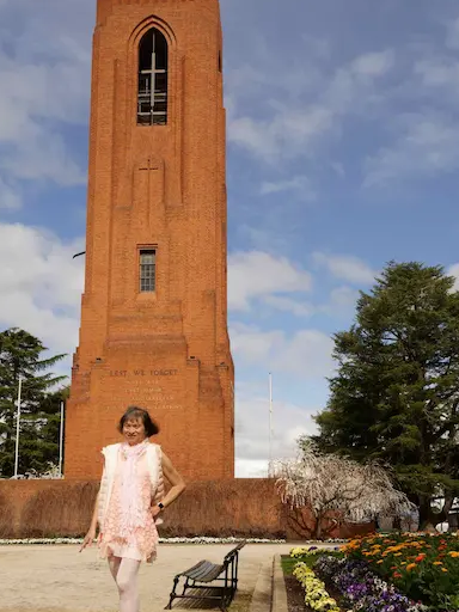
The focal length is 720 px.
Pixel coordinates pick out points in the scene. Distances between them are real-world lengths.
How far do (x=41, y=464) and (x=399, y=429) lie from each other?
24.2 metres

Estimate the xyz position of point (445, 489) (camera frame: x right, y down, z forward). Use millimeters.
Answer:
(11811, 10079, 39540)

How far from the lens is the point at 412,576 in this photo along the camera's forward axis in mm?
6730

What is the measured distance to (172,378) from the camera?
1264 inches

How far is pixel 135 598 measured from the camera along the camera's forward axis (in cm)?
533

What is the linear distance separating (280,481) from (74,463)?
9.31m

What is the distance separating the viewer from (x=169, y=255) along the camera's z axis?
34697 millimetres

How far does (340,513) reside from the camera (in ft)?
97.8

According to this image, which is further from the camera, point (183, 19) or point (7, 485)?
point (183, 19)

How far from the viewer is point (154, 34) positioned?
1518 inches

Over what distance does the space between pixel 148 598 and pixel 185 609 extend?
3.85 feet

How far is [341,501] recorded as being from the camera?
30.2 metres

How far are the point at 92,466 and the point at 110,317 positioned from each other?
7018mm

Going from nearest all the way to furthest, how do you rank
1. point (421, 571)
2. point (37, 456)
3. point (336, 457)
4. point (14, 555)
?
1. point (421, 571)
2. point (14, 555)
3. point (336, 457)
4. point (37, 456)

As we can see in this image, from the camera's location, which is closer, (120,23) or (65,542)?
(65,542)

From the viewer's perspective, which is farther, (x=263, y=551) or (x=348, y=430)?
(x=348, y=430)

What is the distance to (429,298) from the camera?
43956 mm

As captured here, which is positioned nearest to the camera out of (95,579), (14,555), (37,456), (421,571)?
(421,571)

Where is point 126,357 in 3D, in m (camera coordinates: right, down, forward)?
(-4.72, 2.38, 32.43)

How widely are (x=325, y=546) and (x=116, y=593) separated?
15176mm

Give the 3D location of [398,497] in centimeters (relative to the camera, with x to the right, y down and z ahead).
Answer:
(860, 978, 3658)

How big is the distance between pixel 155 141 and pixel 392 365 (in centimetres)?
1891

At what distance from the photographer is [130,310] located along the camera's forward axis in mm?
33872
